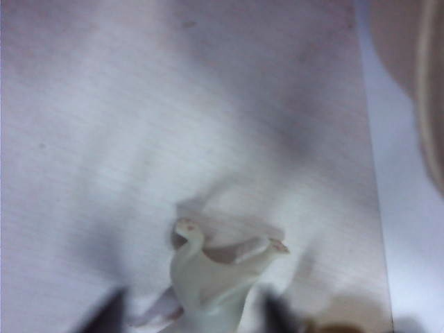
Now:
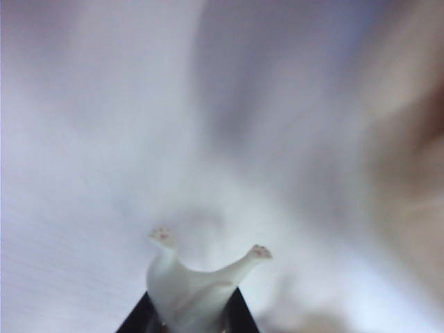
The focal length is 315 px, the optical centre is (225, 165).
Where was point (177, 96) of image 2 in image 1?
[145, 13]
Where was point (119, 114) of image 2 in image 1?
[65, 45]
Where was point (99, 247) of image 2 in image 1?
[65, 229]
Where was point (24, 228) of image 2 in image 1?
out of view
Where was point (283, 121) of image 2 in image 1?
[297, 48]
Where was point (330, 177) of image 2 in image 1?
[361, 127]
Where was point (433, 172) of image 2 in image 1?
out of view
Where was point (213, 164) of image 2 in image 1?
[203, 115]
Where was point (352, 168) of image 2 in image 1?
[390, 113]
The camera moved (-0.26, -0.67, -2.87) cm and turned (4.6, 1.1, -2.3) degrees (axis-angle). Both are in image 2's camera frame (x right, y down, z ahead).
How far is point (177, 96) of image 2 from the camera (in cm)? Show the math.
Match in image 1: (145, 13)
Lens distortion: small
Without the rotation = (145, 13) rotated by (-4.6, -1.1, 2.3) degrees = (147, 39)
Disparity in y = 39 − 96 = -57 px
Pixels from centre = 39 − 165 = -126 px
Depth = (focal length × move down − pixels from centre × move ahead) / disparity = (315 × (-0.67) − (-126) × (-2.87)) / (-57) = (-211.05 − 361.62) / (-57) = -572.67 / (-57) = 10.0 cm
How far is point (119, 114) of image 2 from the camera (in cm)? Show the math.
Match in image 1: (65, 45)
Lens distortion: small
Without the rotation = (65, 45) rotated by (-4.6, -1.1, 2.3) degrees = (66, 66)
Disparity in x = 66 − 119 = -53 px
Pixels from centre = 66 − 225 = -159 px
Depth = (focal length × move right − pixels from centre × move ahead) / disparity = (315 × (-0.26) − (-159) × (-2.87)) / (-53) = (-81.9 − 456.33) / (-53) = -538.23 / (-53) = 10.2 cm
